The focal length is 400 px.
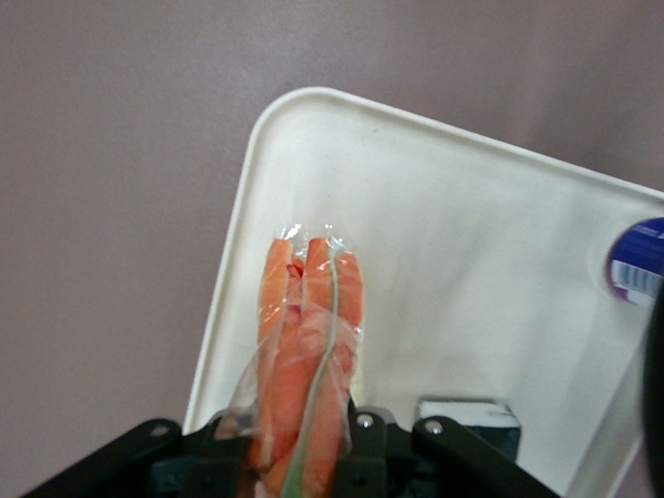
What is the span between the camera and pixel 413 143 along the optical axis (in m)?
0.207

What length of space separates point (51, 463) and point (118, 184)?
7.08 inches

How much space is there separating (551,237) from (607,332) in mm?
72

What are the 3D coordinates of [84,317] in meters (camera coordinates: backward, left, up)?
(-0.223, 0.142, -0.039)

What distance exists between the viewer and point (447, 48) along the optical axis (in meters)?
0.199

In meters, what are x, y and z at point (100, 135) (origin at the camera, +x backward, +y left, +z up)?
(-0.202, 0.121, 0.058)

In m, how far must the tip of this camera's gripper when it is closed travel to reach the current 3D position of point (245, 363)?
0.087

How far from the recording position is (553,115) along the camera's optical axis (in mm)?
208

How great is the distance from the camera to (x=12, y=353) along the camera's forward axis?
0.744ft

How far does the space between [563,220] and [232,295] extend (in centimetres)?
18.7

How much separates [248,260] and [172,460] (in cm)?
12.6

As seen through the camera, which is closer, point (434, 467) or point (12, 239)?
point (434, 467)

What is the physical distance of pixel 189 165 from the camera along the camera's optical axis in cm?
20.7

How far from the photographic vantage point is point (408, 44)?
198 millimetres

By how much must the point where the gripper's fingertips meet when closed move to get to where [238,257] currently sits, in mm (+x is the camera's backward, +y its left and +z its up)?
(-61, 43, 49)

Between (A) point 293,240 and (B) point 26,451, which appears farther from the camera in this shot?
(B) point 26,451

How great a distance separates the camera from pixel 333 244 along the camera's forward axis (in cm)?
21.6

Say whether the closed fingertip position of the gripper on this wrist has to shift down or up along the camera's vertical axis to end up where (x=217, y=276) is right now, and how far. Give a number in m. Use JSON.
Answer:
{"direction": "up", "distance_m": 0.038}

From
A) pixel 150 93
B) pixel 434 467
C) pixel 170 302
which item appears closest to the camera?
pixel 434 467

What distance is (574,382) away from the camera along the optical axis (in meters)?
0.242

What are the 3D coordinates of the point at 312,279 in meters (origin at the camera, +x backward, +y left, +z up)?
(-0.171, 0.010, -0.013)

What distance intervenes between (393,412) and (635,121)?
210 millimetres

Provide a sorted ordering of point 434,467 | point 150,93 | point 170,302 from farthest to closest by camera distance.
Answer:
1. point 170,302
2. point 150,93
3. point 434,467

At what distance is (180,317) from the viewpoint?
22.5 centimetres

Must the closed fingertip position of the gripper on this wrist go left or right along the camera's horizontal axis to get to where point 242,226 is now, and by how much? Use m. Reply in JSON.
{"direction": "left", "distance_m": 0.040}

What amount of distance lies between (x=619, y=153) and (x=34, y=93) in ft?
0.997
